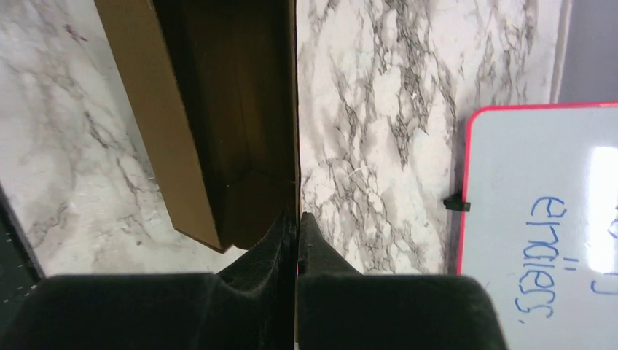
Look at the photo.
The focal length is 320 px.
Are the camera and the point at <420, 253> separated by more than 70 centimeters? no
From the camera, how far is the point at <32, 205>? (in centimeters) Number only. 23.7
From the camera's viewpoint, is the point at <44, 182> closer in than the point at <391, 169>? yes
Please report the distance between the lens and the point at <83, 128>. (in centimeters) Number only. 24.0
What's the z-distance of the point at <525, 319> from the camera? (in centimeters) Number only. 45.5
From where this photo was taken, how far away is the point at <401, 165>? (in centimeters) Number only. 40.1
